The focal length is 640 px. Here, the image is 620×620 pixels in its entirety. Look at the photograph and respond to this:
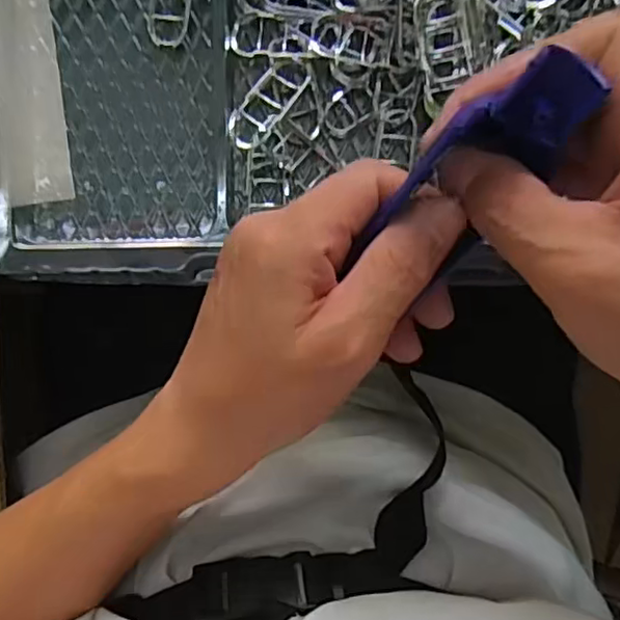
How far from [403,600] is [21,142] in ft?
0.94

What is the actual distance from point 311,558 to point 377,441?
0.294 feet

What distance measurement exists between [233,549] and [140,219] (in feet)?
0.58

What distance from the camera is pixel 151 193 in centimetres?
33.2

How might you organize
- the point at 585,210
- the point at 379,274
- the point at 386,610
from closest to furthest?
1. the point at 585,210
2. the point at 379,274
3. the point at 386,610

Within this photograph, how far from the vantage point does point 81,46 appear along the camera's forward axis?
32.9cm

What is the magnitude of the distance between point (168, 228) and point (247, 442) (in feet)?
0.44

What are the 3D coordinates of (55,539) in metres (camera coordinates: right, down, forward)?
(-0.115, 0.104, 0.273)

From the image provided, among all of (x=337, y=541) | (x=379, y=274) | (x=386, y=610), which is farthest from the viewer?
(x=337, y=541)

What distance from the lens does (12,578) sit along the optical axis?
0.28 metres

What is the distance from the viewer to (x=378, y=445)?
0.38m

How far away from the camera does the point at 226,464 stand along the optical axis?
25.2cm

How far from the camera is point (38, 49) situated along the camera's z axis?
12.74 inches

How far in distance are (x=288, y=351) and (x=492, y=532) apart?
0.19 metres

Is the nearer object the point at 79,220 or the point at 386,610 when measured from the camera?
the point at 386,610

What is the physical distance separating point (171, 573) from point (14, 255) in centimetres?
17.8

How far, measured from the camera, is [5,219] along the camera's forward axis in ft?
0.99

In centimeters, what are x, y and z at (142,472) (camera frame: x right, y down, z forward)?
(-6.9, 6.7, 25.4)

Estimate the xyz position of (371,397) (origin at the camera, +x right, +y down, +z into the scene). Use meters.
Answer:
(0.038, 0.058, 0.426)

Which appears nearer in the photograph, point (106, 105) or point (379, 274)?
point (379, 274)

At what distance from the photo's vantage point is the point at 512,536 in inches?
14.11

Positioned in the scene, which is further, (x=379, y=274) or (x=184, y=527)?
(x=184, y=527)

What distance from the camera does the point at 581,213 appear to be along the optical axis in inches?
8.28
